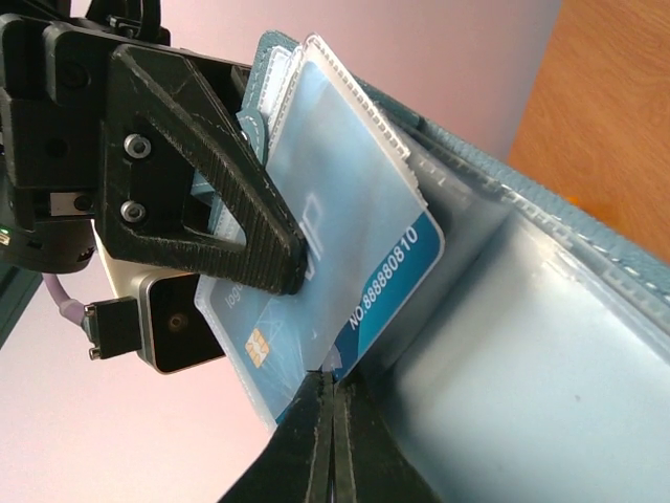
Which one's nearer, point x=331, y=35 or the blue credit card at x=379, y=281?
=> The blue credit card at x=379, y=281.
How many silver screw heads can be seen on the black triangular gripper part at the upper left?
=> There are two silver screw heads on it.
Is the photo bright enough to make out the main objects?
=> Yes, the scene is lit well enough to see the main objects clearly.
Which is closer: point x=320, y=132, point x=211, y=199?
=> Point x=320, y=132.
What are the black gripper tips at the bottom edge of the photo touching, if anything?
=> the edge of a blue card
